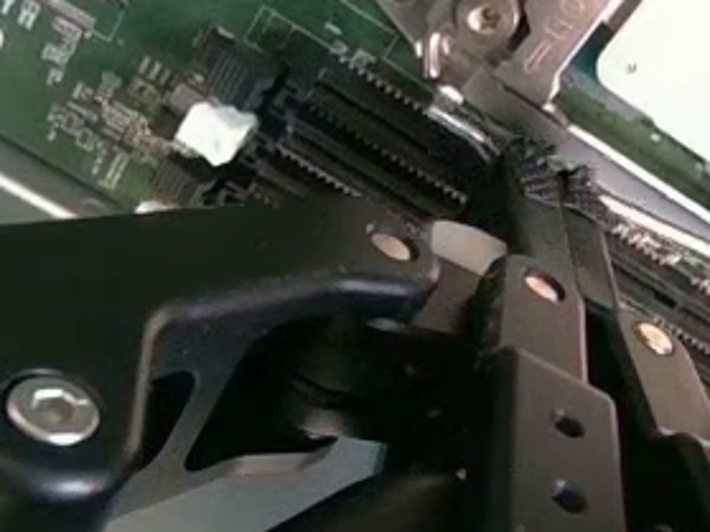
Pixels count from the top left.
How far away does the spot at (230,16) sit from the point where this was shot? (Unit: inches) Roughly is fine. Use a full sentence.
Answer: The camera is separated from the spot at (230,16) by 6in.
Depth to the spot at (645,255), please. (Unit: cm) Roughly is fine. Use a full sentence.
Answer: From the lens, the spot at (645,255) is about 17cm away.
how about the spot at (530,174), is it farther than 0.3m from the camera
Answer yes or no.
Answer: no
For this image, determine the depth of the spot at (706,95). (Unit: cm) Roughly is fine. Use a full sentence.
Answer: The camera is separated from the spot at (706,95) by 14cm.
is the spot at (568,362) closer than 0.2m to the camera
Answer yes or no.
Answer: yes
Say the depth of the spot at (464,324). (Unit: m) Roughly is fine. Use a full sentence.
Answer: The range from the camera to the spot at (464,324) is 0.11m.
